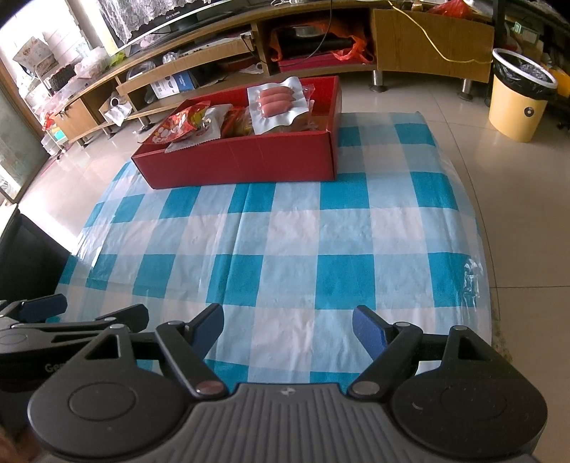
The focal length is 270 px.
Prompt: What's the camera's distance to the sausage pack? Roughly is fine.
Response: approx. 28 centimeters

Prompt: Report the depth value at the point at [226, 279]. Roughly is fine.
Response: approx. 27 centimeters

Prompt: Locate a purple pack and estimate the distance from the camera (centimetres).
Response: This photo doesn't show any purple pack.

